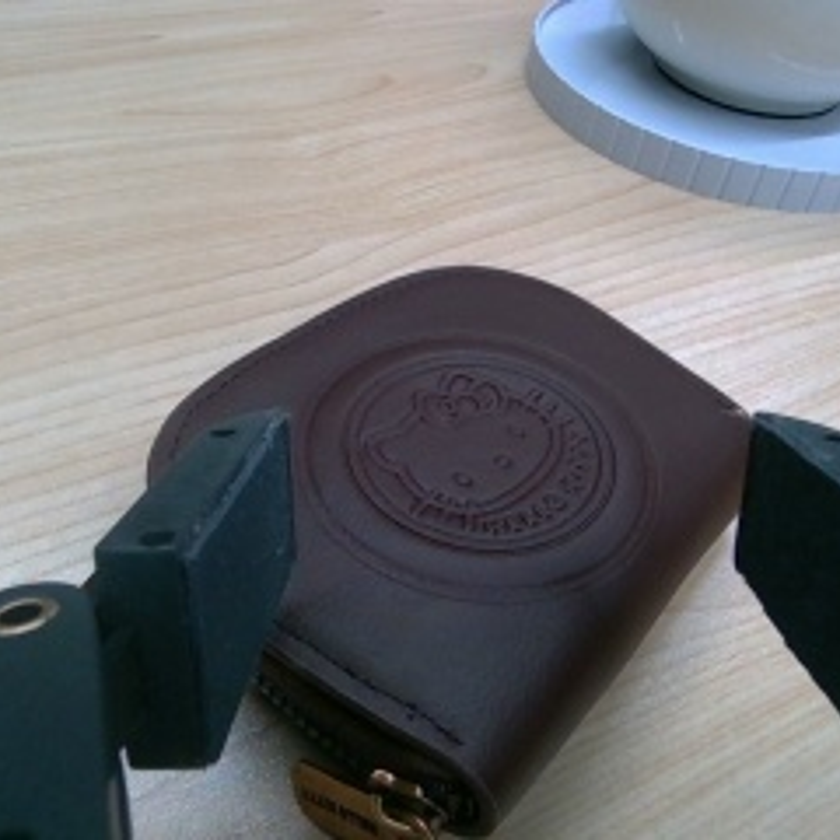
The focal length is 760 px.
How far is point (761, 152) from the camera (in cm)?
25.6
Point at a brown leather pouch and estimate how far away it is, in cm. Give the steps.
Position in the image: (519, 449)
Edge pixels: (221, 374), (611, 677)
Size in pixels = √((611 − 221)² + (677 − 374)²) = 494 px
Real size ≈ 8.6 cm
Distance = focal length × real size / size in pixels = 760 × 8.6 / 494 = 13.2 cm
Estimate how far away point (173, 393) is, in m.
0.18
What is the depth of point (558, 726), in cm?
11.1
